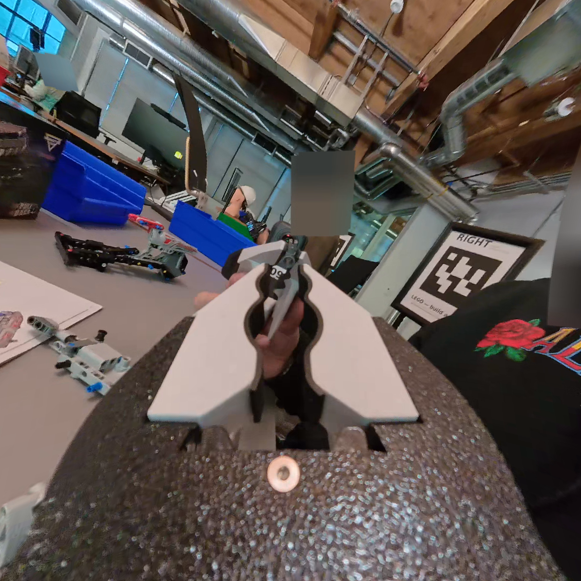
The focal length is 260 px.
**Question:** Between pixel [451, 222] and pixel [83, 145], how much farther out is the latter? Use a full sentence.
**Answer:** Relative to pixel [451, 222], pixel [83, 145] is further back by 193.8 centimeters.

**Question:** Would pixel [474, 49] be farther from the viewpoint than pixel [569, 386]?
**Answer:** Yes

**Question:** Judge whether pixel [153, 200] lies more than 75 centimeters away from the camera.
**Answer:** Yes

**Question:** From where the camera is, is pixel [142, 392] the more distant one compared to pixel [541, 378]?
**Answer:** No

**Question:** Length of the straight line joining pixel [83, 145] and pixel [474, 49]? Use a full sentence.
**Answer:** The real-world distance between pixel [83, 145] and pixel [474, 49] is approximately 407.3 centimeters.

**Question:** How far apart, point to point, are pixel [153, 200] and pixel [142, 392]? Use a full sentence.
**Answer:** The distance from pixel [153, 200] to pixel [142, 392] is 132.1 centimeters.

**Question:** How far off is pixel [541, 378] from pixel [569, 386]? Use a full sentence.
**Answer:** A string stretched from pixel [569, 386] to pixel [541, 378] would measure 1.7 centimeters.

